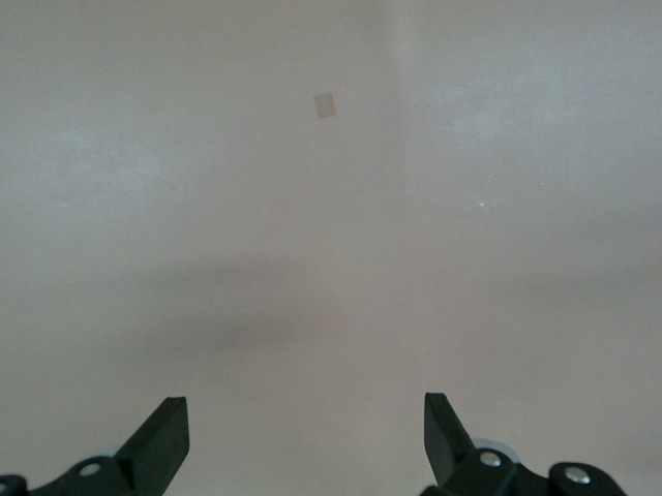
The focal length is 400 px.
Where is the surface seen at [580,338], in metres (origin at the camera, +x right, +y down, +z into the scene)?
(0.349, 0.122, 0.563)

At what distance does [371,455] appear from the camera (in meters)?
0.610

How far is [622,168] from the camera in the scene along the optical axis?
0.521m

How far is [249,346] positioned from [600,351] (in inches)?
19.79

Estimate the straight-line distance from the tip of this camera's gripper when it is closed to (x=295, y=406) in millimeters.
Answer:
471

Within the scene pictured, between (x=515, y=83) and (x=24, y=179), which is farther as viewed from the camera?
(x=24, y=179)

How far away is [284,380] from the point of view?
0.595 meters

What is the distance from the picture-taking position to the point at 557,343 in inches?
22.26

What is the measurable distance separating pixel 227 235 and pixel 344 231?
16.5 cm

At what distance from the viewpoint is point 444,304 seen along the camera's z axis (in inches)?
22.17

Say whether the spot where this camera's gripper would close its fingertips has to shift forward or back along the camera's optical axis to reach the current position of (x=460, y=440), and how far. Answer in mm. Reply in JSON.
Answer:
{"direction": "back", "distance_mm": 50}

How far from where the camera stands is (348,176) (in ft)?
1.765

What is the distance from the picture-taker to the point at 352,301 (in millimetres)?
568

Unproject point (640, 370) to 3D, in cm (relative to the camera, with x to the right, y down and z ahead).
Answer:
(43.7, 16.9, 56.7)

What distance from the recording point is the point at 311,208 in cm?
54.8

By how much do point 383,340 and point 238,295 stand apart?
0.218 meters

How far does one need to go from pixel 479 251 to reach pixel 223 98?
1.312 ft

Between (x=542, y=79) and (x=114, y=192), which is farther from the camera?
(x=114, y=192)

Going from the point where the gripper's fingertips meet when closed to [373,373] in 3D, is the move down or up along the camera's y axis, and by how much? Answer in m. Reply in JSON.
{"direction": "down", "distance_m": 0.115}

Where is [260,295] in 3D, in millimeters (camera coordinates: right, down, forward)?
(-106, 61, 573)

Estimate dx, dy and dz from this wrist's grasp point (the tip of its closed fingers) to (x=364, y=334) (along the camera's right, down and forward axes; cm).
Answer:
(5.4, 5.5, 41.2)

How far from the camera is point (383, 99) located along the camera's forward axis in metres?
0.519

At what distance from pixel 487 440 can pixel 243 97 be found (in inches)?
23.65

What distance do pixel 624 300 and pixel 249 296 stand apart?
523mm

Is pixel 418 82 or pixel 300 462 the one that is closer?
pixel 418 82
